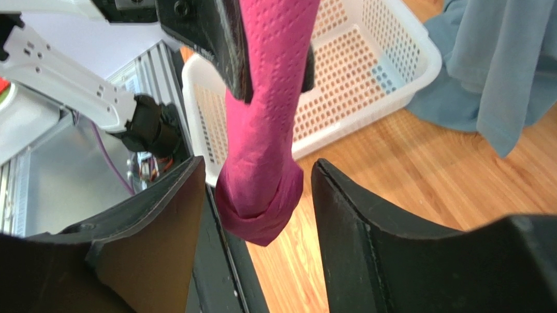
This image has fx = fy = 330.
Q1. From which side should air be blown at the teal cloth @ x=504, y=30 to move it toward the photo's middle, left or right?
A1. right

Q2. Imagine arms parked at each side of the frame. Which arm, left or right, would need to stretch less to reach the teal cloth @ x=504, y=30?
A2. right

